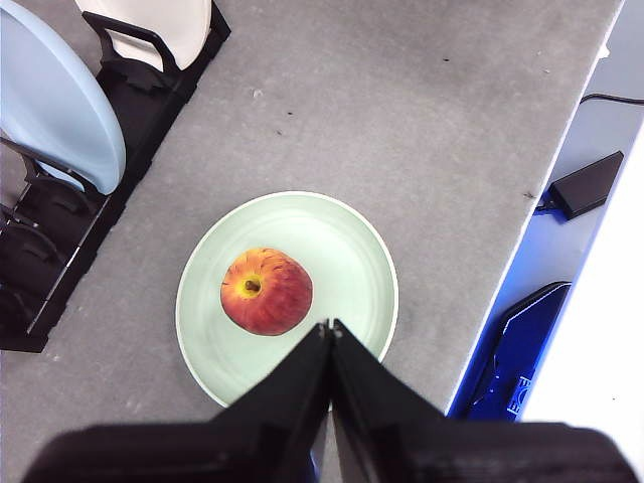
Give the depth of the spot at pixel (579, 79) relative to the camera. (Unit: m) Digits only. 0.416
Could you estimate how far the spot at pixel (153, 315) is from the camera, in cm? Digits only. 44.6
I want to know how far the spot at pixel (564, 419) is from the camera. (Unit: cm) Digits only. 35.3
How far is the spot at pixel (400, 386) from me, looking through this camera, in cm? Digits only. 9.1
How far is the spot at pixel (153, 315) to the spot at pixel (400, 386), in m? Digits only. 0.404
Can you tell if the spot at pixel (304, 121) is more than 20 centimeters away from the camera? yes
